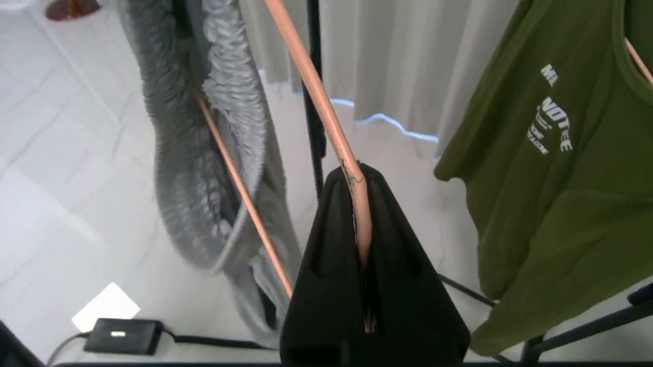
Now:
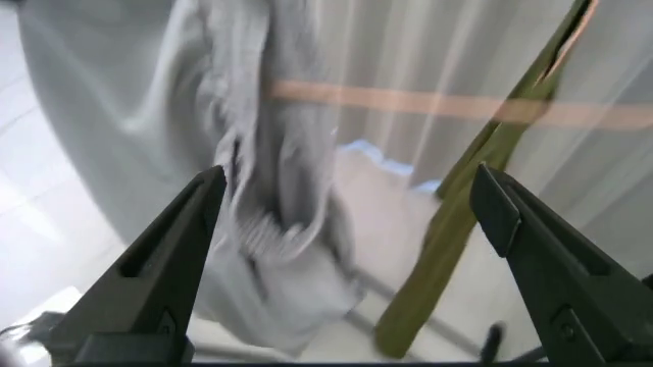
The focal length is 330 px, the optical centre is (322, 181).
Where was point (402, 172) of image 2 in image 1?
[429, 139]
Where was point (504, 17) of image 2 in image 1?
out of view
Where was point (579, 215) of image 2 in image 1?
hidden
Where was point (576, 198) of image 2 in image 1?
hidden
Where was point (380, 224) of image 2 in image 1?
[411, 198]
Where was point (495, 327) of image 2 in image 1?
hidden
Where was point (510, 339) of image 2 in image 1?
hidden
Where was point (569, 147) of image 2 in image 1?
hidden
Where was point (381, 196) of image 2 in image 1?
[409, 167]
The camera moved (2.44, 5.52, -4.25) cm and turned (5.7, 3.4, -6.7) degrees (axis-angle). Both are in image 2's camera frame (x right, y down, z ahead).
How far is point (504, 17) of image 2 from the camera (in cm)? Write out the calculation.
Same point in image 1: out of view, so can't triangulate
Estimated depth ≈ 94.8 cm
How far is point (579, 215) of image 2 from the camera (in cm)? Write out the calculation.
Same point in image 1: hidden, so can't triangulate
Estimated depth ≈ 110.8 cm
